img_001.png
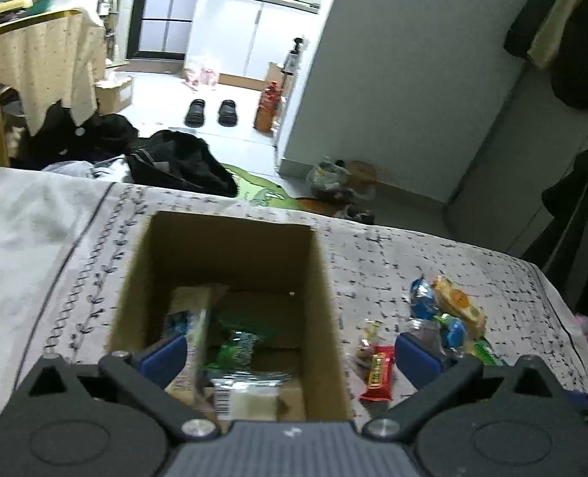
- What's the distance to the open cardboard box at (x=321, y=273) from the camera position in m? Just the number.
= 0.260
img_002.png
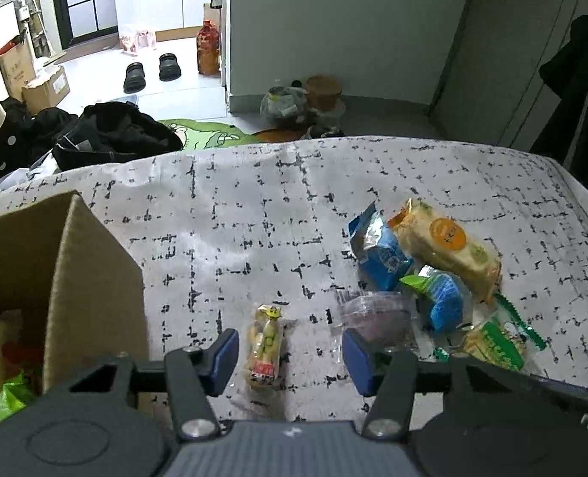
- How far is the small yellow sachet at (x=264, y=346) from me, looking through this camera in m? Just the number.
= 0.176
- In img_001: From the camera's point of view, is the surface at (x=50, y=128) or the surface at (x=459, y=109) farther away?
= surface at (x=459, y=109)
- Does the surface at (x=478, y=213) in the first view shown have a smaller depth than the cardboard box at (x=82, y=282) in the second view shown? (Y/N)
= N
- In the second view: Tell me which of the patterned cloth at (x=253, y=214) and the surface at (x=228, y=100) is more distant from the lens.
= surface at (x=228, y=100)
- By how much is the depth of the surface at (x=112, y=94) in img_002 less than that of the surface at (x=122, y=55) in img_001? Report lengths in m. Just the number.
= 0.999
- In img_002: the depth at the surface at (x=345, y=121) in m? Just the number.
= 1.189
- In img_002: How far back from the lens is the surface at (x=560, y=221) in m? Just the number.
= 0.283
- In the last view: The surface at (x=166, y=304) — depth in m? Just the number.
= 0.205
